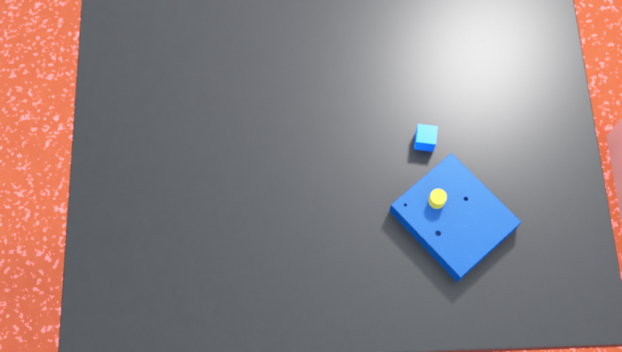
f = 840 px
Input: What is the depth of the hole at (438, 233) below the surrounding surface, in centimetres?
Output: About 0.6 cm.
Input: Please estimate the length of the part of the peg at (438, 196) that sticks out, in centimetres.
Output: About 2.0 cm.
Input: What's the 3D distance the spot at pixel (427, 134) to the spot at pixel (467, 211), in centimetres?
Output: About 12.5 cm.
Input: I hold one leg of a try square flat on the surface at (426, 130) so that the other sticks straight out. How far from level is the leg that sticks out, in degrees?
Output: About 90 degrees.
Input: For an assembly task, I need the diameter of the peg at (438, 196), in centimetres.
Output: About 2.2 cm.
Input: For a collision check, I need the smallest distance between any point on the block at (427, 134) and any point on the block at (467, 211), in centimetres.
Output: About 2.4 cm.
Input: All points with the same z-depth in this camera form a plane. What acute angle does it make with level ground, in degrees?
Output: About 20 degrees.
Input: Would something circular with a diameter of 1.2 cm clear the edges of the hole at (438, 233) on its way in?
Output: No.
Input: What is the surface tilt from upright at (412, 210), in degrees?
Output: About 90 degrees.
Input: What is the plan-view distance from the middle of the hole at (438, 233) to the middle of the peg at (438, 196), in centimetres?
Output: About 4.6 cm.
